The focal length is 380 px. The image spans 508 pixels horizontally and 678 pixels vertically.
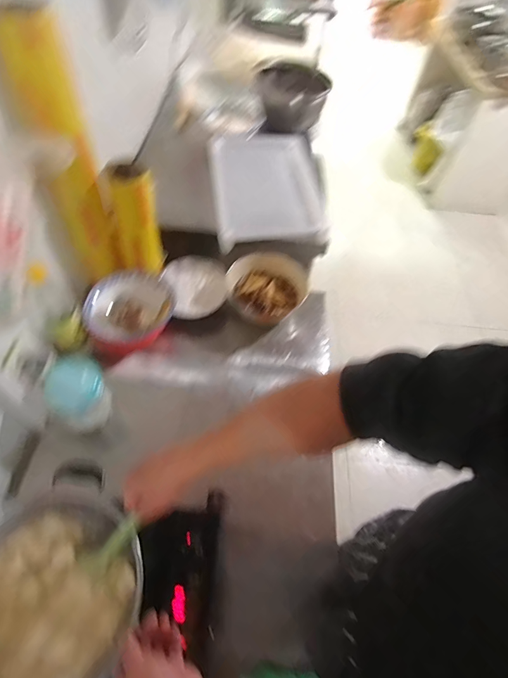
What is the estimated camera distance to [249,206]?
108.9 centimetres

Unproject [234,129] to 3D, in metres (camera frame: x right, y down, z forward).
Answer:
(-0.064, -0.676, 1.215)

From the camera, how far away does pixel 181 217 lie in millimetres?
1406

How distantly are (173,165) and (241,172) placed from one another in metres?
0.321

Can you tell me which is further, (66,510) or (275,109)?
(275,109)

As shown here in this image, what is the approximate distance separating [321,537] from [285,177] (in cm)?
95.5

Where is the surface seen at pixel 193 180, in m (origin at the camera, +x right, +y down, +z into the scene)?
(-0.215, -0.562, 1.338)

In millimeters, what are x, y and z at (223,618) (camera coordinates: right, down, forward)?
(-48, 436, 587)

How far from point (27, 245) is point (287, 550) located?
642mm

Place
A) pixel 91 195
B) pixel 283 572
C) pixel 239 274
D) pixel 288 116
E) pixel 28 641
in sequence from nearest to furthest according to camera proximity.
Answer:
1. pixel 28 641
2. pixel 283 572
3. pixel 91 195
4. pixel 239 274
5. pixel 288 116

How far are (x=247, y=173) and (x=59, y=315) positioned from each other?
0.682m

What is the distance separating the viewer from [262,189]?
1110mm

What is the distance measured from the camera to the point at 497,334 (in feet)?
6.715

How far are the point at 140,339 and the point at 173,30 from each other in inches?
49.02

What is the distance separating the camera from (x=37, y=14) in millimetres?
540

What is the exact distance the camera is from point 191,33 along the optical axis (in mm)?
1427

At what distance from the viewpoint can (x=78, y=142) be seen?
651mm

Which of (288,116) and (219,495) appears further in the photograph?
(288,116)

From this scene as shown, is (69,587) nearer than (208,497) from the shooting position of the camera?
Yes

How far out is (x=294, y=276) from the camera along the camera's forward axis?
97.9 cm

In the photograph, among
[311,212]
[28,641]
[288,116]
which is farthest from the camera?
[288,116]

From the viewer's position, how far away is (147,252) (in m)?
0.878

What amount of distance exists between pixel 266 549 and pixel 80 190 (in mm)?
760
